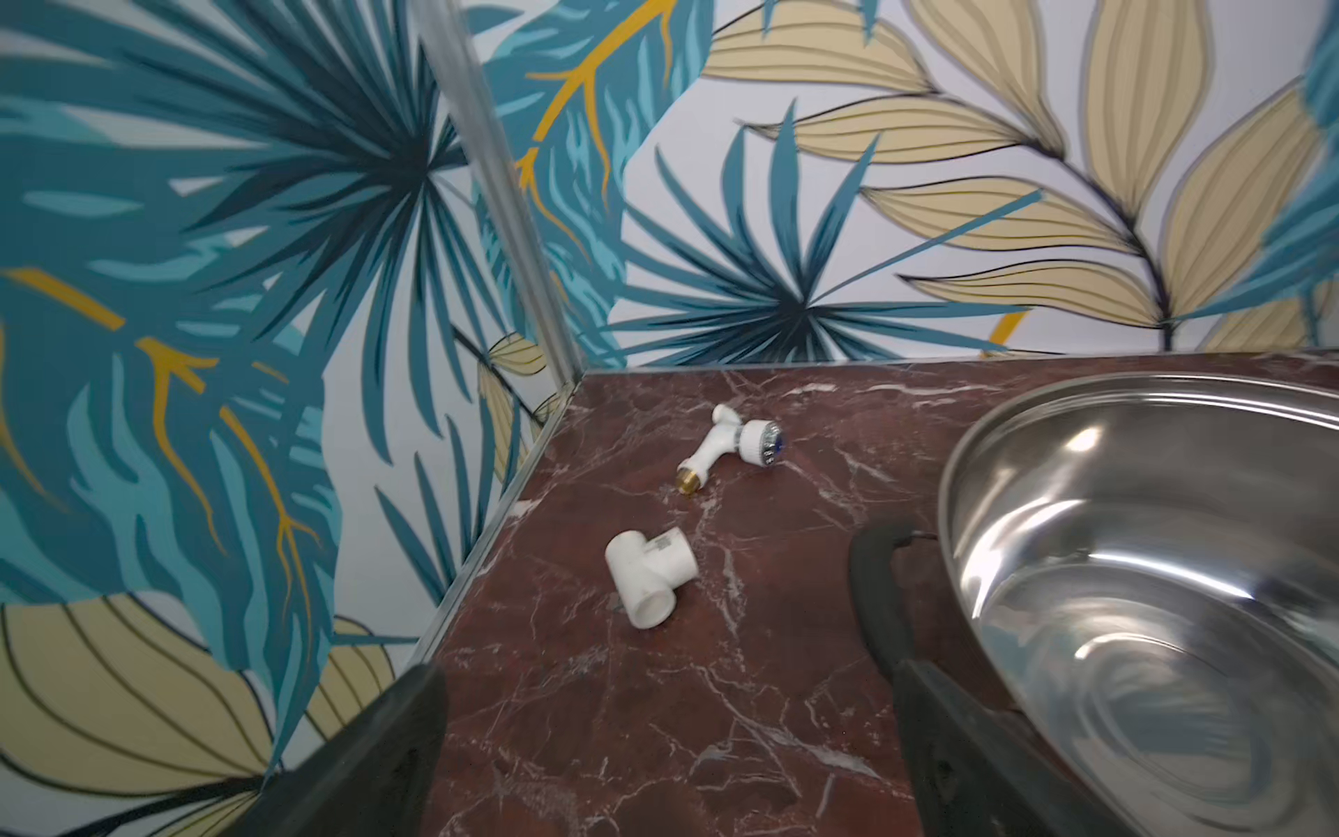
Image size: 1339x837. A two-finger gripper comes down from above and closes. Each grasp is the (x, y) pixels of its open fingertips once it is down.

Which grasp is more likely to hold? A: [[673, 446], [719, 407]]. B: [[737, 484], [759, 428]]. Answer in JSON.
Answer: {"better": "B", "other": "misses"}

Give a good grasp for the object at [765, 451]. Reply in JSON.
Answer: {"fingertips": [[665, 475], [728, 482]]}

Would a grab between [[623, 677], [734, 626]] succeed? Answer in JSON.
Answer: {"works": false, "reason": "misses"}

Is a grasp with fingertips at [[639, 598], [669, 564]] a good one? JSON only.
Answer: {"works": false, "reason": "too_narrow"}

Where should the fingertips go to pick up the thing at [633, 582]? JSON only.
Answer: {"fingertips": [[606, 599], [704, 557]]}

